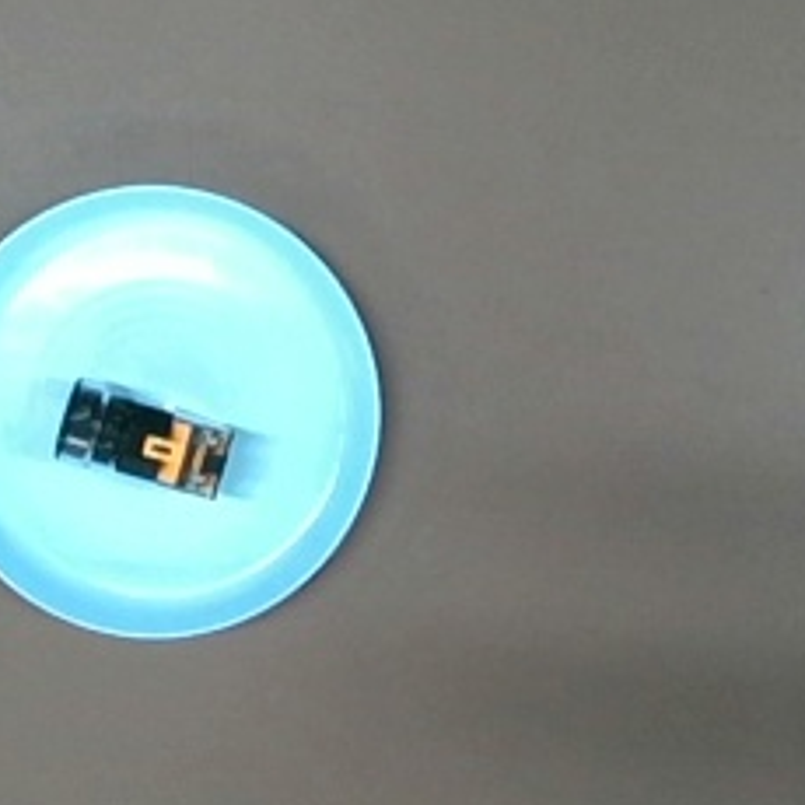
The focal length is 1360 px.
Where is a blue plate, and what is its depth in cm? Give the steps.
Location: (5, 530)
Endpoints: (154, 187), (154, 638)
Span in pixels = 638 - 187 = 451 px
Actual span ~ 18.6 cm
Depth = focal length * actual span / span in pixels = 1360 * 18.6 / 451 = 56.1 cm
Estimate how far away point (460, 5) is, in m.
0.559
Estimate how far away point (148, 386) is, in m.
0.569
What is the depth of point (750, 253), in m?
0.567
